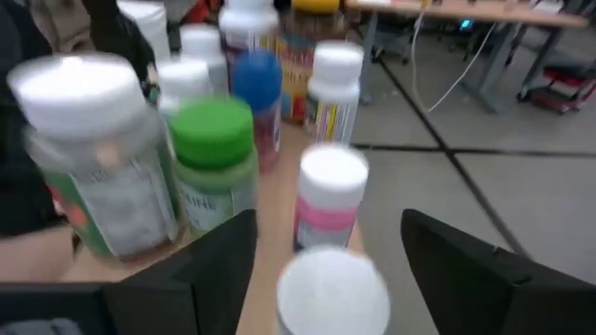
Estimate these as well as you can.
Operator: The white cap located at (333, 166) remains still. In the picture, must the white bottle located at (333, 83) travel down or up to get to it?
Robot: down
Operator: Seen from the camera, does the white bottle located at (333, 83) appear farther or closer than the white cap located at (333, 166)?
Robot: farther
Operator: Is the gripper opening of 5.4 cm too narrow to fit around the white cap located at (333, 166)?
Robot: no
